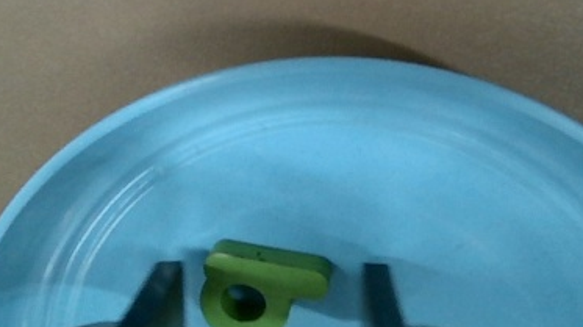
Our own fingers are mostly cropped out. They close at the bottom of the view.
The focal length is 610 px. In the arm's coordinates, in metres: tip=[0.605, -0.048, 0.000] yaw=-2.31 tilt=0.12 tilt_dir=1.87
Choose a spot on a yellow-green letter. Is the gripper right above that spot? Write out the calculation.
Yellow-green letter: pixel (260, 288)
Where the gripper would land: (270, 317)
Error right in the image ≈ -0.001 m
Error up in the image ≈ 0.011 m
Image right, in the arm's axes = (cos(yaw), sin(yaw)) = (cos(-2.31), sin(-2.31)) = (-0.674, -0.739)
Image up, in the arm's axes = (-sin(yaw), cos(yaw)) = (0.739, -0.674)
Move = error right * image right + error up * image up = -0.001 * (-0.674, -0.739) + 0.011 * (0.739, -0.674) = (0.009, -0.007) m
New position = tip + move = (0.605, -0.048) + (0.009, -0.007) = (0.614, -0.055) m
Distance to move = sqrt(0.009^2 + (-0.007)^2) = 0.011 m
Lined up (within 0.02 m)? 0.011 < 0.02, so yes
